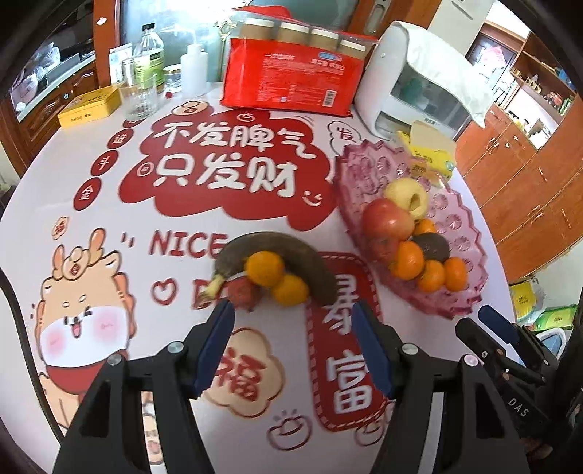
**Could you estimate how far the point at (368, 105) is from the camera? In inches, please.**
Approx. 16.2 in

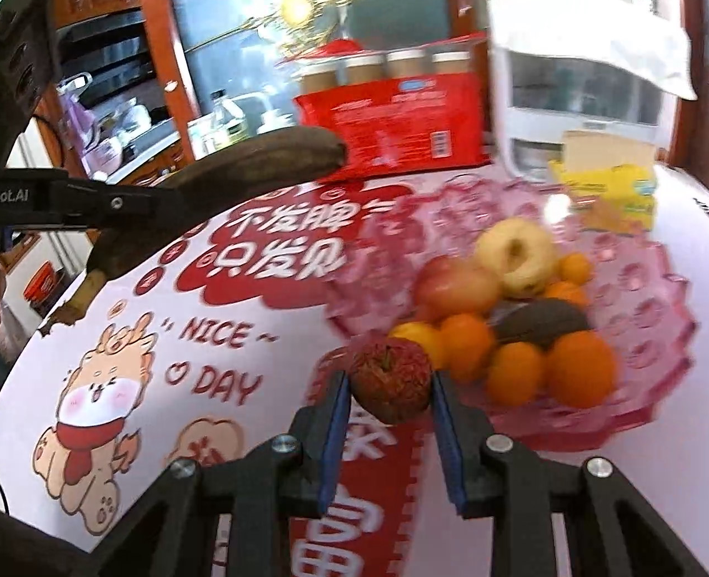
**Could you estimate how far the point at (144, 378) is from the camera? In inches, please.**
Approx. 12.0 in

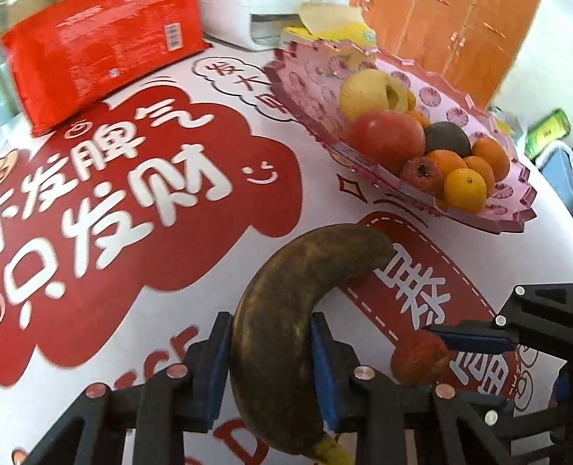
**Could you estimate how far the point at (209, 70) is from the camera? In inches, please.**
Approx. 12.4 in

